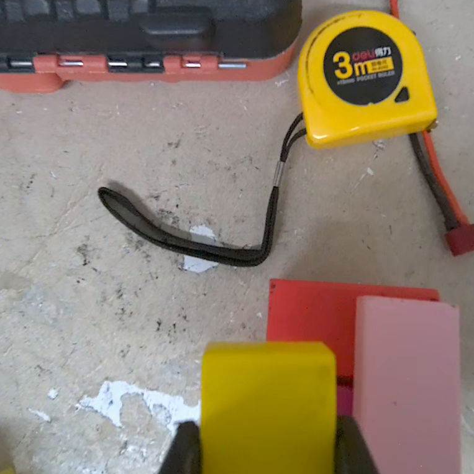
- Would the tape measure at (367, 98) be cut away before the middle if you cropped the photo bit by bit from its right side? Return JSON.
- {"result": "yes"}
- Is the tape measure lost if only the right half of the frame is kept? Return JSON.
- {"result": "no"}
